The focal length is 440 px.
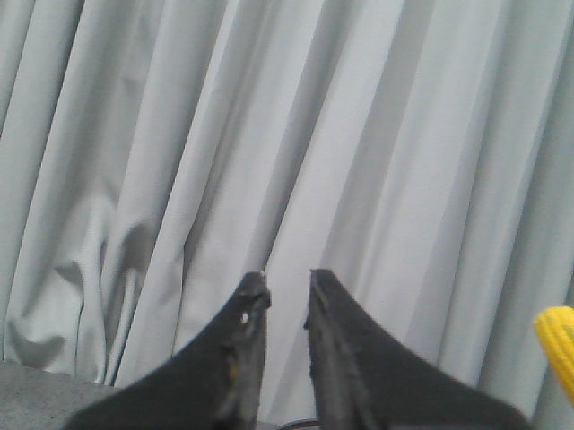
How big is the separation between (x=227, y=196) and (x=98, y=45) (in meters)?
0.302

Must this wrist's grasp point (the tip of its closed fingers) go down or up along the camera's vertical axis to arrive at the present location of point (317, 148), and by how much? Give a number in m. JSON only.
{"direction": "up", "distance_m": 0.110}

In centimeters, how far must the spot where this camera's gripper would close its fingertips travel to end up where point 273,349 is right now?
61.0

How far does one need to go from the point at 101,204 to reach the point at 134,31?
0.285 metres

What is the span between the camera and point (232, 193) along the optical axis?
0.705 m

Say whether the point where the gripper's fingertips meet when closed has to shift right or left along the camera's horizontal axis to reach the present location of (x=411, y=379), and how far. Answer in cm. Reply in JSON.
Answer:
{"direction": "right", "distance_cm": 1.8}

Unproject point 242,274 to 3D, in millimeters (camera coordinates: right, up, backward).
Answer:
(-69, -119, -682)

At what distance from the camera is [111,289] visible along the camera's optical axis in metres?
0.692

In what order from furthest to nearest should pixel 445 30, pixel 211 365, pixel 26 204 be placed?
pixel 445 30 → pixel 26 204 → pixel 211 365

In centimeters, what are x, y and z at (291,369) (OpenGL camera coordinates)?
(0.5, -26.9, -69.2)

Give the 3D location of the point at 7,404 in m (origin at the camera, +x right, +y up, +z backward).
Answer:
(-0.352, -0.261, -0.559)

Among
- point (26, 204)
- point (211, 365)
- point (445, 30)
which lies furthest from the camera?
point (445, 30)

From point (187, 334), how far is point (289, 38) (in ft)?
1.621

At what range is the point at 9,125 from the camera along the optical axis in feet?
2.100

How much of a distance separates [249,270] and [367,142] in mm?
277

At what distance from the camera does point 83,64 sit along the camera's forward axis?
26.27 inches

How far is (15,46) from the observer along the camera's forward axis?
2.116ft

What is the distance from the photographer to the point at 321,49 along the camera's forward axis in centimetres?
70.1

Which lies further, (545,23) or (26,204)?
(545,23)

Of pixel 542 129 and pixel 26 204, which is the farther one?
pixel 542 129

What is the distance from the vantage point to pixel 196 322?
0.698 m

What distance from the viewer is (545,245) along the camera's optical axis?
0.756 metres

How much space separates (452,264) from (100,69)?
0.639m

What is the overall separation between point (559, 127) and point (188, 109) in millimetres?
624

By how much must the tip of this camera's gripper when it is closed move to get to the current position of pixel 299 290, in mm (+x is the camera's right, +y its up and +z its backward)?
(18, -113, -573)

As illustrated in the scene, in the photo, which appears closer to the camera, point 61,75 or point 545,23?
point 61,75

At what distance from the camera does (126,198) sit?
0.683m
